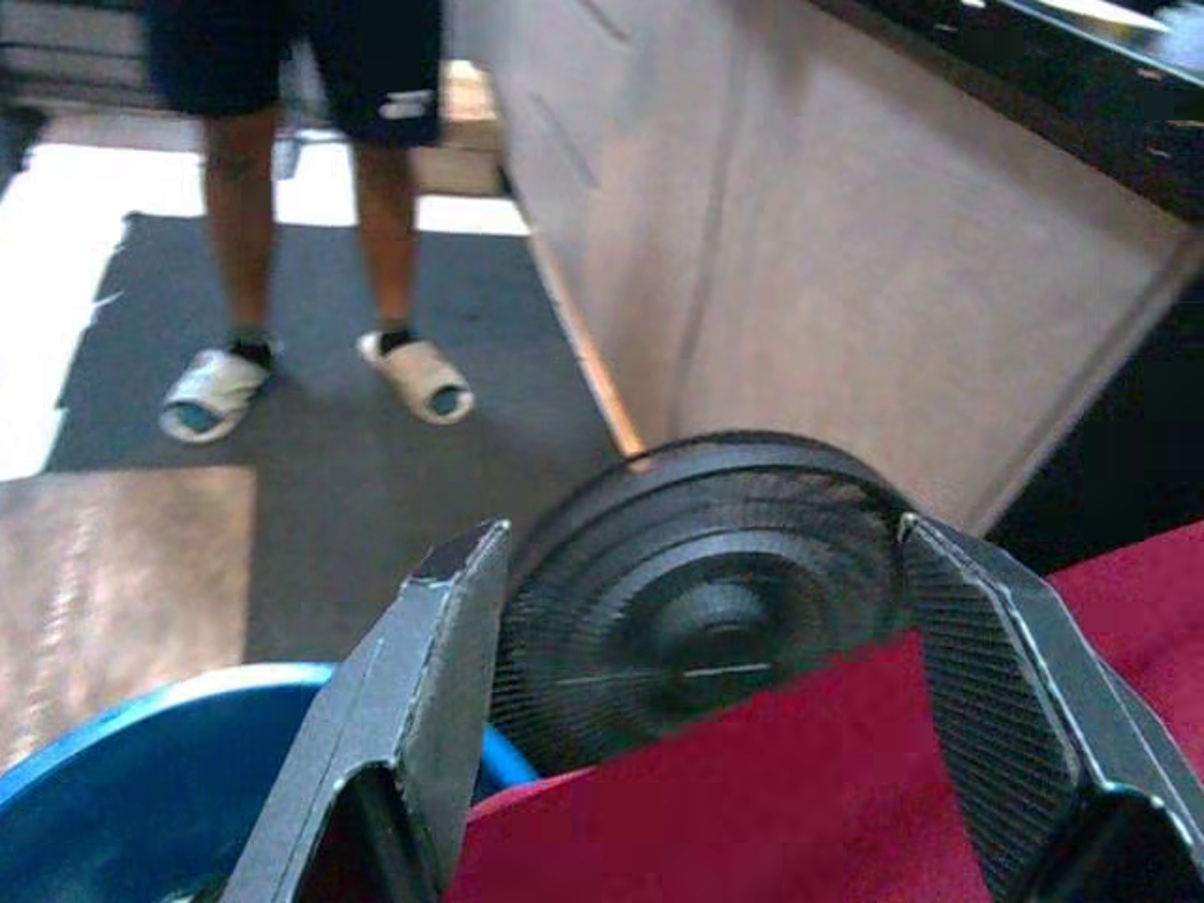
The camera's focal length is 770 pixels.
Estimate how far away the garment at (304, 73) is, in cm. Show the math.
Physical size ≈ 33.1 cm
Opposite edges: (151, 73), (437, 73)
Size in the image = 437 - 151 = 286 px
Depth = focal length * physical size / size in the image = 770 * 33.1 / 286 = 89.1 cm
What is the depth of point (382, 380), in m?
1.290
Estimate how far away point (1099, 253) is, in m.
0.505
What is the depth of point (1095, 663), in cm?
7.5
